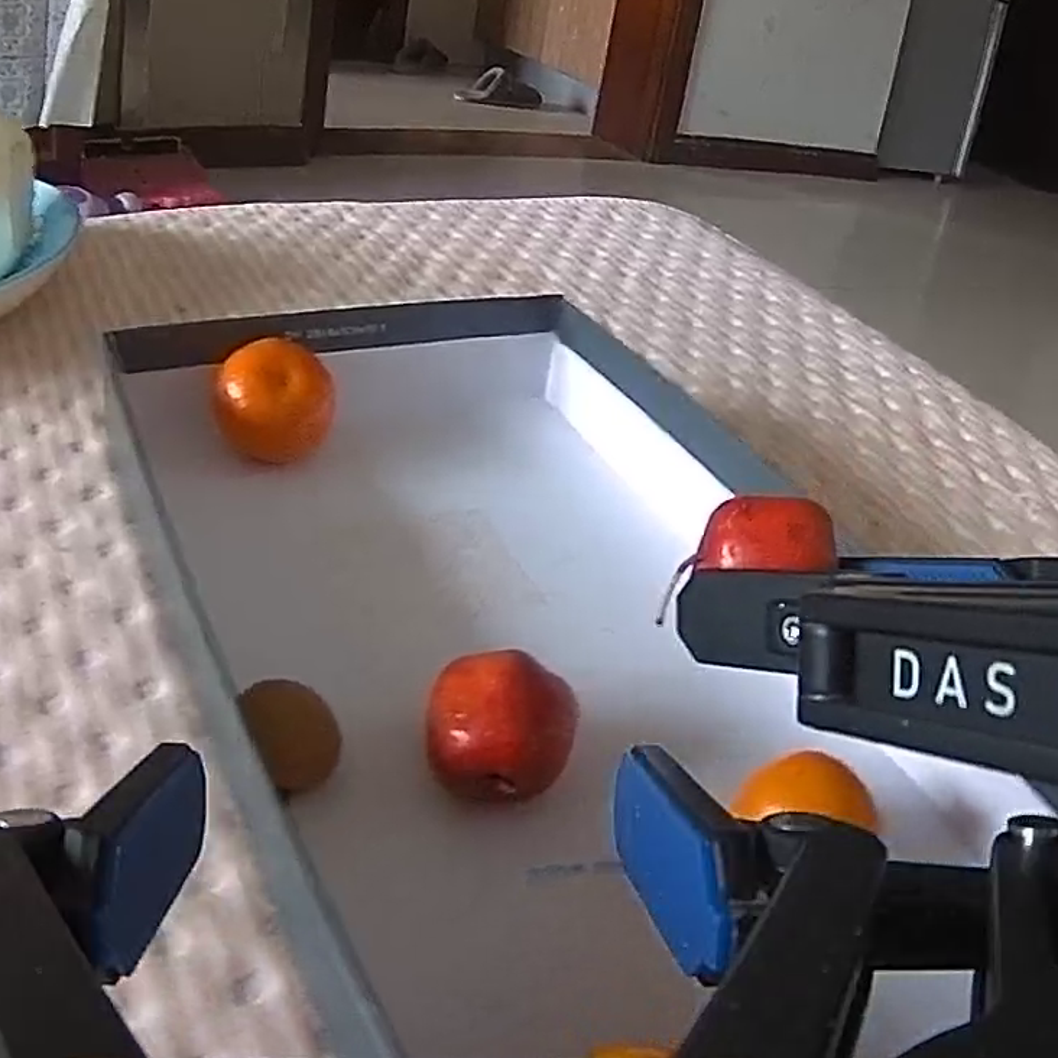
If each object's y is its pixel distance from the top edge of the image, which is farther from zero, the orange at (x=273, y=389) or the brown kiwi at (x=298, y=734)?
the brown kiwi

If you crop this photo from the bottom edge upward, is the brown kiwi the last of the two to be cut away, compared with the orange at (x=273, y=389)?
no

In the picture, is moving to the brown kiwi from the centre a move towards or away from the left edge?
towards

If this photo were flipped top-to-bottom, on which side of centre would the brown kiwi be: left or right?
left

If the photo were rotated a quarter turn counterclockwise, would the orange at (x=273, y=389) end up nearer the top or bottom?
bottom

